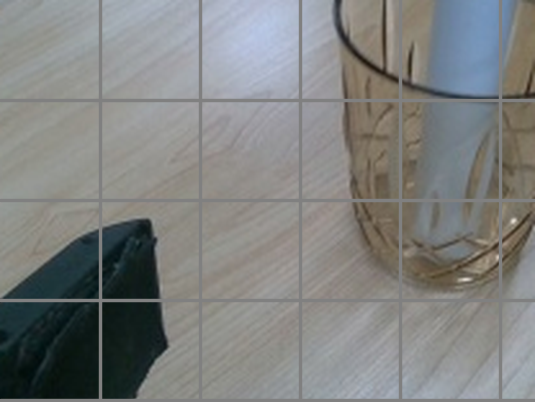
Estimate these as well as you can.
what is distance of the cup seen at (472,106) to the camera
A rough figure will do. 13cm
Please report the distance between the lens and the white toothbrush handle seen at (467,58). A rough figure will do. 16cm
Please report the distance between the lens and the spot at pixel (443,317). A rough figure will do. 20cm
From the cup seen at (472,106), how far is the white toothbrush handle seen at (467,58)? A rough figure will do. 5cm
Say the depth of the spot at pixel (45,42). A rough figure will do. 33cm
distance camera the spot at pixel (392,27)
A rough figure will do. 19cm
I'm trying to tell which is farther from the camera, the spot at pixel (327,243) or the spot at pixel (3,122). the spot at pixel (3,122)
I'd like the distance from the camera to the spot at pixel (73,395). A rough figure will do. 7cm
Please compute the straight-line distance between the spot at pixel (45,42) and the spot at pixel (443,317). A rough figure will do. 27cm
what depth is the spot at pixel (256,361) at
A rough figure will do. 20cm
